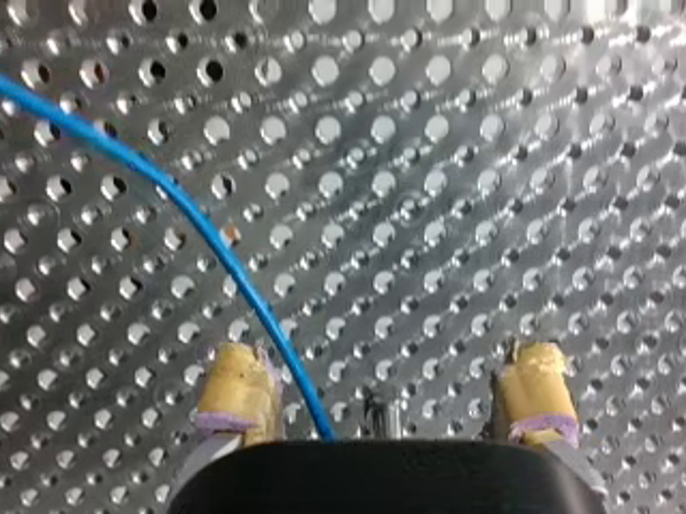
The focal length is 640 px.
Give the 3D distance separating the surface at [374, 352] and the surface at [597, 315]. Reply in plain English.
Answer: The actual distance between the surface at [374, 352] and the surface at [597, 315] is close to 9.3 centimetres.
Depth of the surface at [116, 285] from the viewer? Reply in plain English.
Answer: The scene depth at the surface at [116, 285] is 25.9 centimetres.
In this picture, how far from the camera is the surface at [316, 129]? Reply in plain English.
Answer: The distance from the camera to the surface at [316, 129] is 23.6 centimetres.
